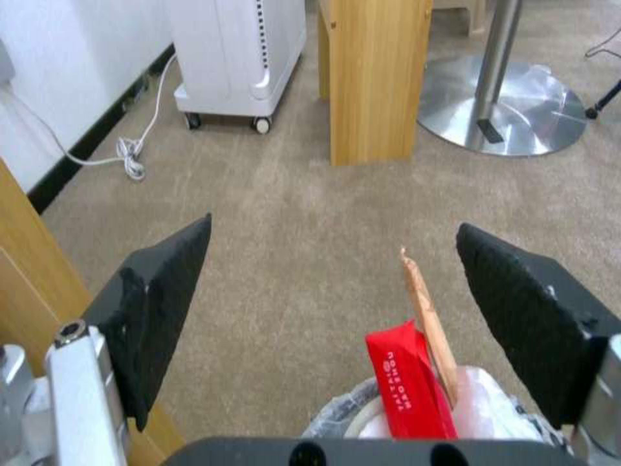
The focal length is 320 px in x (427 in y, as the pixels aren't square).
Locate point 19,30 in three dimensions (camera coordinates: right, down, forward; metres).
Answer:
(-0.745, -0.388, 0.811)

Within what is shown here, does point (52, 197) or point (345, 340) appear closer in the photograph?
point (345, 340)

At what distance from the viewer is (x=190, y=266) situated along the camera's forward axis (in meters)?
0.107

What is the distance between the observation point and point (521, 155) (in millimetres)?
821

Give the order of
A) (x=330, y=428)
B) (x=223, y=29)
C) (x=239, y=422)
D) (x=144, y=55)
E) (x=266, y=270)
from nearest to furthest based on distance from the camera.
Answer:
(x=330, y=428) < (x=239, y=422) < (x=266, y=270) < (x=223, y=29) < (x=144, y=55)

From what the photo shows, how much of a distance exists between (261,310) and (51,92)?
806 mm

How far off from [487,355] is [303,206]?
1.519 feet

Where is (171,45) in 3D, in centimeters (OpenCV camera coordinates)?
(-64.2, -65.0, 146.6)

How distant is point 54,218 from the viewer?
85.9 centimetres

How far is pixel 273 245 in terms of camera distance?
73.9 centimetres

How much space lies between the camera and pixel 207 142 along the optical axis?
1.021 metres

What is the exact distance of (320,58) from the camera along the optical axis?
1062mm

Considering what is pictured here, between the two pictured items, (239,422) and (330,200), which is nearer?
(239,422)

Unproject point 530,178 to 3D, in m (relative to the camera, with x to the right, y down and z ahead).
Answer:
(0.545, -0.102, 0.786)

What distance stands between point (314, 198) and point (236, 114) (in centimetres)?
37.3

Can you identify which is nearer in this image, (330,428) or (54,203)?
(330,428)

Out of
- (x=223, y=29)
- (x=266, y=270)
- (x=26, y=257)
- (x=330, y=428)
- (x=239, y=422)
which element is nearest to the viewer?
(x=26, y=257)

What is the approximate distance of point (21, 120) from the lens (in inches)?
32.37

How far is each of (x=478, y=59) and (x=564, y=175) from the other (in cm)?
50.8

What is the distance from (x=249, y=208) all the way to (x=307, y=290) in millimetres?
262

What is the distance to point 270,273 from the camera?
2.274 feet

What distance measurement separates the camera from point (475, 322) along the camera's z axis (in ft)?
1.898

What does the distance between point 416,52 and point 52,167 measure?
3.352ft
